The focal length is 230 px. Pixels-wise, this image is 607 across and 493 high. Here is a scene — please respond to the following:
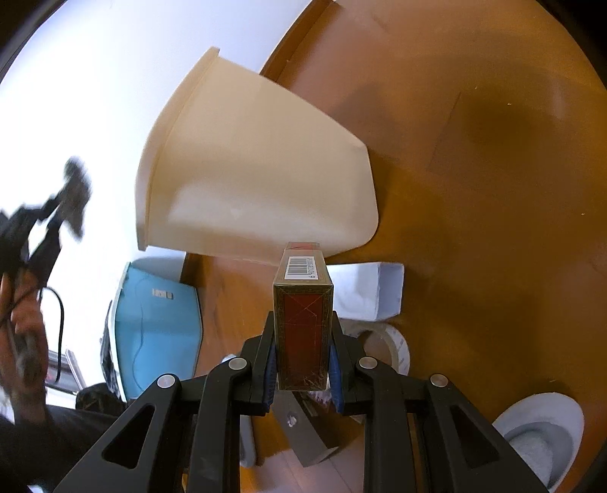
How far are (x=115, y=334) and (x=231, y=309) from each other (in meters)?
0.476

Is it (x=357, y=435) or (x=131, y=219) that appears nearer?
(x=357, y=435)

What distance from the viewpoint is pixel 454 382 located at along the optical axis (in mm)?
161

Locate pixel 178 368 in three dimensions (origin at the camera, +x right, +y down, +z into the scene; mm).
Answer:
(-502, 452, 791)

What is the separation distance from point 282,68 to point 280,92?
89.7cm

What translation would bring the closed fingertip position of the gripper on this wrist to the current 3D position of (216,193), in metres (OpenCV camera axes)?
(-0.073, -0.091, 0.056)

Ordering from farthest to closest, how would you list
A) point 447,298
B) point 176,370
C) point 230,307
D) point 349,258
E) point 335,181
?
1. point 176,370
2. point 230,307
3. point 349,258
4. point 335,181
5. point 447,298

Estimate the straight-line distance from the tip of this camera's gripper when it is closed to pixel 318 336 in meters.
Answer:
0.040

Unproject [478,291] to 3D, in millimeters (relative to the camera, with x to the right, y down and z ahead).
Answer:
(159, 30, 167)

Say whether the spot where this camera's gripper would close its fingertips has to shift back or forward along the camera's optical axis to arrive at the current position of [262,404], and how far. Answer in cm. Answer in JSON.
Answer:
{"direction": "back", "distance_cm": 6.7}

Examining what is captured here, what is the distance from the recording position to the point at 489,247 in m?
0.164

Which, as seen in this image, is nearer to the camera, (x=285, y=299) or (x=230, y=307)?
(x=285, y=299)

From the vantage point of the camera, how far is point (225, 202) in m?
0.196

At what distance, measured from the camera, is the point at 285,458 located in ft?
1.011

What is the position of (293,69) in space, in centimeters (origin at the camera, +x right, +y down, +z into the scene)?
(-3.2, -75.1, 71.6)

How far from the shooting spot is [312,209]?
235 mm

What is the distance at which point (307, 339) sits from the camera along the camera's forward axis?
3.55 inches

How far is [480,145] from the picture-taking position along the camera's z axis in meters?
0.177

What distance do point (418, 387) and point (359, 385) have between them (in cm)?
2.1

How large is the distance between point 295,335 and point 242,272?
1.753ft

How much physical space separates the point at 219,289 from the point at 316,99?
628mm

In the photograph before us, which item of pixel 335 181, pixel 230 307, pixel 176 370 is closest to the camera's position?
pixel 335 181

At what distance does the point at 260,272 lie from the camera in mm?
518

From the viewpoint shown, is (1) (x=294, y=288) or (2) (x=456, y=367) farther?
(2) (x=456, y=367)

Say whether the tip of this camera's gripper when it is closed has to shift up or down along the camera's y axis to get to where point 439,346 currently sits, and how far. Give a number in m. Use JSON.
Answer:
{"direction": "down", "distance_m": 0.048}

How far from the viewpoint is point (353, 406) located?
62 mm

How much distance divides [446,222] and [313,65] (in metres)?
0.707
